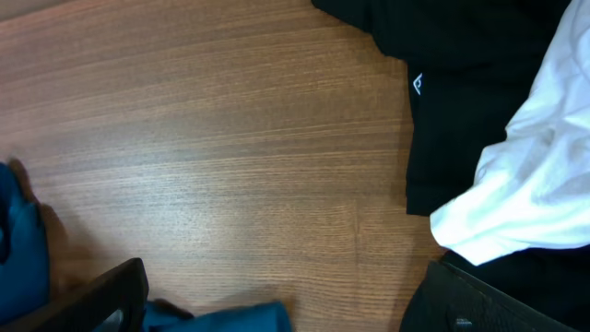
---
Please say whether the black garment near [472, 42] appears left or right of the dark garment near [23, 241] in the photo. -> right
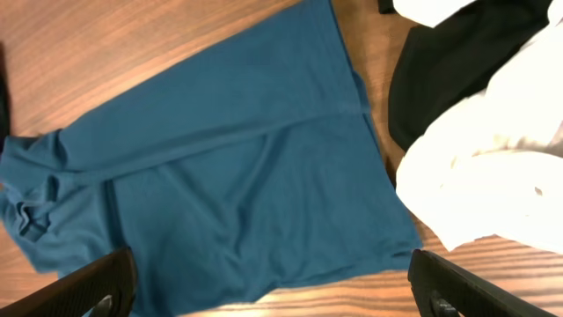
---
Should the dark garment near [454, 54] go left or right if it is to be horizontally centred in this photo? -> left
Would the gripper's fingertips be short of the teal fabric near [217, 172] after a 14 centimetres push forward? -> yes
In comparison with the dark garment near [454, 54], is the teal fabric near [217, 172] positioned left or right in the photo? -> left
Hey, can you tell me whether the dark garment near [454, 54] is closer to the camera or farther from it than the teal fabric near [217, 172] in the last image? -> closer
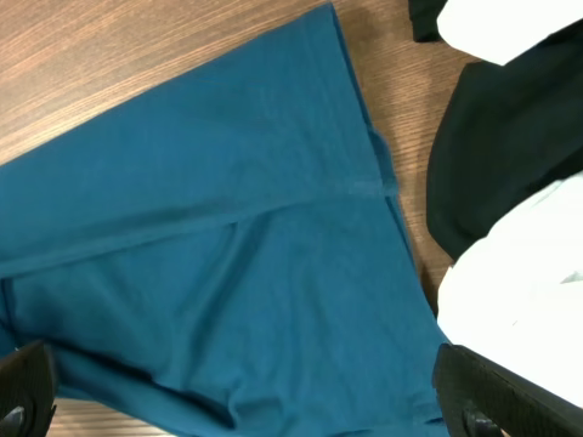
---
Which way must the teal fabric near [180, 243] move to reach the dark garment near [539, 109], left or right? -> right
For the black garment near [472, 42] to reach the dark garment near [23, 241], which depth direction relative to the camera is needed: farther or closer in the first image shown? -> farther
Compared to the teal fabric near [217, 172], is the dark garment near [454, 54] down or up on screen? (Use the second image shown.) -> up
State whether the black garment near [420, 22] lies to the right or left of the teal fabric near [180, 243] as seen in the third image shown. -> right
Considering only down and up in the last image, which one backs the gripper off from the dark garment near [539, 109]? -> down
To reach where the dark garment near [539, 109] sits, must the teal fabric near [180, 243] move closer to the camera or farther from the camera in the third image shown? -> closer
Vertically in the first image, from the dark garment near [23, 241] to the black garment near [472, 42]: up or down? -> up
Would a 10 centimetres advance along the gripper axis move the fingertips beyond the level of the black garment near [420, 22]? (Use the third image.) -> no
